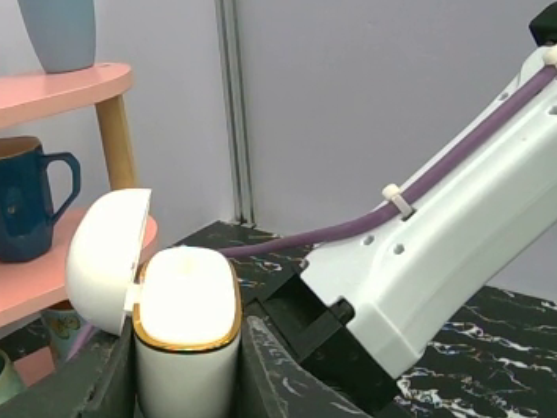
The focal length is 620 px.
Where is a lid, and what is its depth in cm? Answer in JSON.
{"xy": [104, 252], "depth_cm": 13.5}
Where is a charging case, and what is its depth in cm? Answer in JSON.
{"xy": [181, 304], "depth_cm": 12.7}
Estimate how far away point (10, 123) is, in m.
0.491
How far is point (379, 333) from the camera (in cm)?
28.1
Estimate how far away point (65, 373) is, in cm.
10.2
